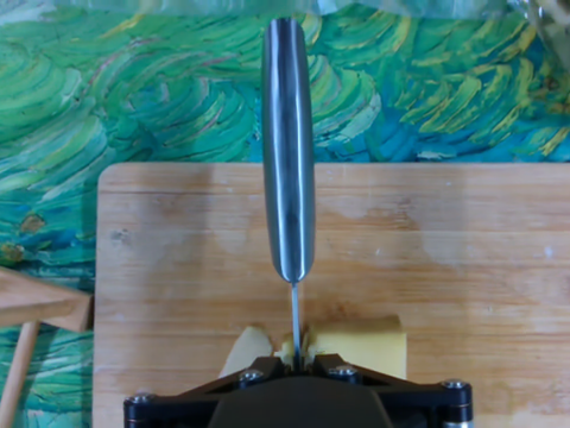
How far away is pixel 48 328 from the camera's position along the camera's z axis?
12.23 inches

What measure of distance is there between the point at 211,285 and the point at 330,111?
0.119 meters

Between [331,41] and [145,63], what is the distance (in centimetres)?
11.0

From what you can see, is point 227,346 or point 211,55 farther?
point 211,55

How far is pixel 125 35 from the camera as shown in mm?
324

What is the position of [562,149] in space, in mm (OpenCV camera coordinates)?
(154, -36, 295)

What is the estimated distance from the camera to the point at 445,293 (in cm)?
27.9

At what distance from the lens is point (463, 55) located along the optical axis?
12.03 inches

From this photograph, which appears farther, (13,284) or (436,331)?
(13,284)

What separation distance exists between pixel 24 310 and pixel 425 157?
21.9cm

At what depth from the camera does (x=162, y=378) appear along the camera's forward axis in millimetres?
286

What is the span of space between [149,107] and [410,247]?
0.557 feet

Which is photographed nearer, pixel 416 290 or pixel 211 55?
pixel 416 290

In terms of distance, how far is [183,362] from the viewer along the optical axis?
285 millimetres

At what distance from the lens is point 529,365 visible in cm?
27.2

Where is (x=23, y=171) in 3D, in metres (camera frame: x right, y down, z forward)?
(-0.152, -0.024, 0.319)

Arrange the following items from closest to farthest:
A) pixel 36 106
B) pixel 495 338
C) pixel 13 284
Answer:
pixel 495 338 < pixel 13 284 < pixel 36 106

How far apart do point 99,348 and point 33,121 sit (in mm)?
139

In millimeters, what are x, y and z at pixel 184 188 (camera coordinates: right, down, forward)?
(-55, -14, 295)

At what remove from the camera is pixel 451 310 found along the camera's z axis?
278 mm

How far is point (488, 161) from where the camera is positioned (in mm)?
298

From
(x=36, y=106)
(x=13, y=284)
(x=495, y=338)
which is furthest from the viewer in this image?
(x=36, y=106)

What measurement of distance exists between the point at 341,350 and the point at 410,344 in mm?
44
